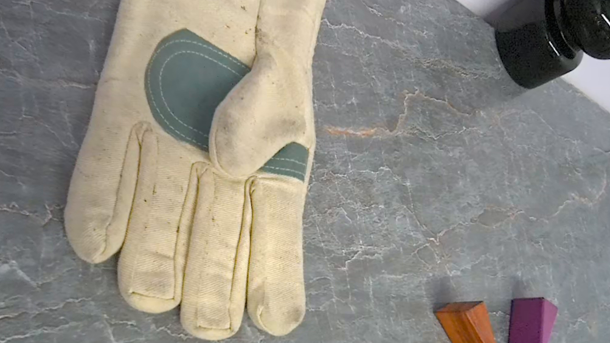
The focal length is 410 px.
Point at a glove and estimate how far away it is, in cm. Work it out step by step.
Position in the image: (189, 179)
Edges: (98, 85), (314, 142)
Size in the image = √((314 - 98)² + (142 - 85)²) = 223 px
Real size ≈ 13.3 cm
Depth = focal length × real size / size in the image = 410 × 13.3 / 223 = 24.5 cm
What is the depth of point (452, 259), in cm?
35.9
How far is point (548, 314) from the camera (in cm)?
36.9
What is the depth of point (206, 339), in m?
0.22
